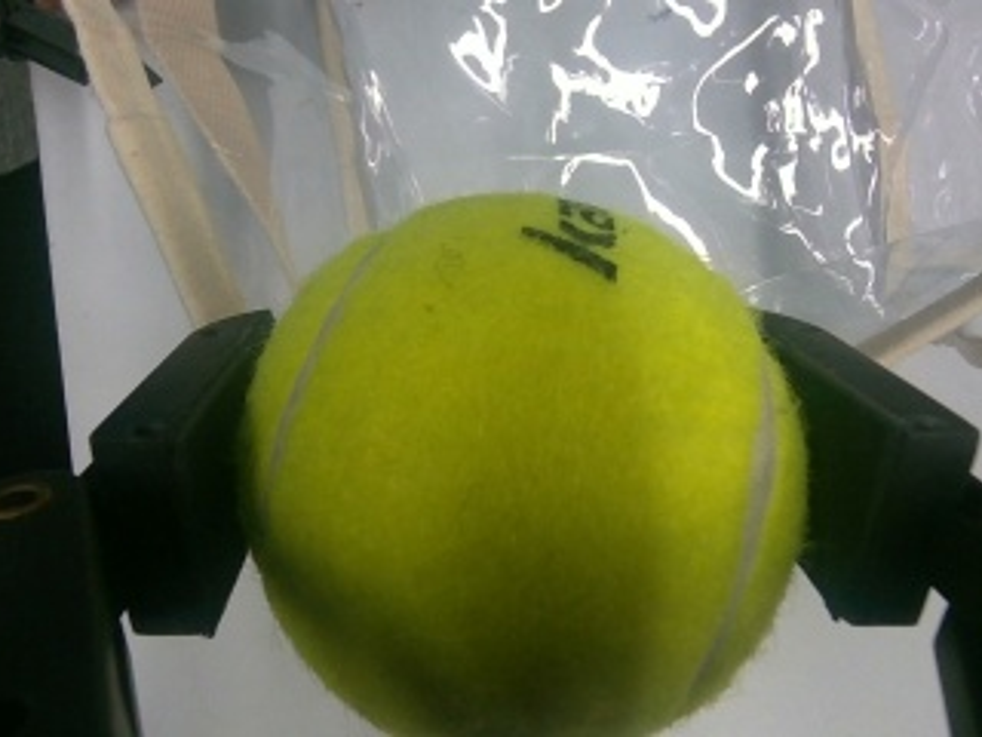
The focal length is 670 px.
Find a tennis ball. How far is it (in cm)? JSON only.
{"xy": [523, 499], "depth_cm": 6.3}
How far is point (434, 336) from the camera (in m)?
0.069
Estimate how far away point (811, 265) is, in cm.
30.7
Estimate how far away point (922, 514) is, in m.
0.073
